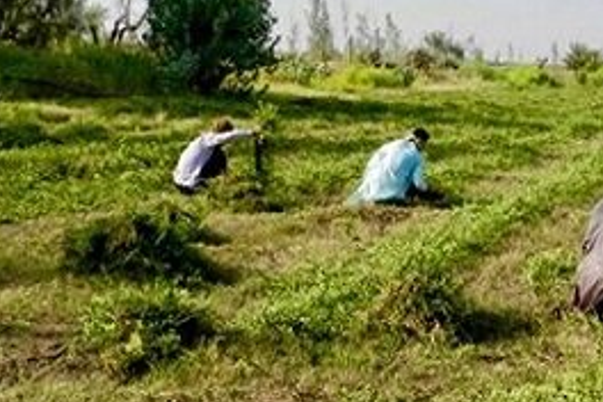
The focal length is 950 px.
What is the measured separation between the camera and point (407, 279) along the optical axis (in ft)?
20.4

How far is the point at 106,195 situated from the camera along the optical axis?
11.4 metres

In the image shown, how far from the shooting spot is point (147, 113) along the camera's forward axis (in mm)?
20524

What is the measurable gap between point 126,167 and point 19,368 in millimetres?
7860

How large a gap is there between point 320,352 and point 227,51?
67.2 ft

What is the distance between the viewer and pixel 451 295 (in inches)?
251

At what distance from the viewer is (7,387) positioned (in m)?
5.37

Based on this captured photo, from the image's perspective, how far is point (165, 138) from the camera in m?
16.3

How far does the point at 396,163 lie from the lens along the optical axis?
11.2 m

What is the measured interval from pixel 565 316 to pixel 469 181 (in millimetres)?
6961

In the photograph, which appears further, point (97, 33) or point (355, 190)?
point (97, 33)

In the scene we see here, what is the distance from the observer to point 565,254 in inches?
323

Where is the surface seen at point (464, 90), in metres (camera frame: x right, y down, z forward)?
(7.08, -4.80, 40.88)

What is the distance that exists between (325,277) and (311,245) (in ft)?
4.97

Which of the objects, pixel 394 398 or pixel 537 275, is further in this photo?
pixel 537 275

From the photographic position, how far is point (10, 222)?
9790mm

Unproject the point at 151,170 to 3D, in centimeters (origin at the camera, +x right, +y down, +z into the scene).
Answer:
(-199, -41, 1324)

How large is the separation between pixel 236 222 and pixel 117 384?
476cm

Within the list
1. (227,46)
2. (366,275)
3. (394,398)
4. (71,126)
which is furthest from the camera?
(227,46)

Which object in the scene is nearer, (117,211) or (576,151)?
(117,211)

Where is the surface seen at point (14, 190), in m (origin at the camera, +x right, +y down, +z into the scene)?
(-3.22, -0.11, 11.28)

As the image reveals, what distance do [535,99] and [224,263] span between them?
28742mm

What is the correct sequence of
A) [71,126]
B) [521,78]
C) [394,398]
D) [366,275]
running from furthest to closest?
1. [521,78]
2. [71,126]
3. [366,275]
4. [394,398]
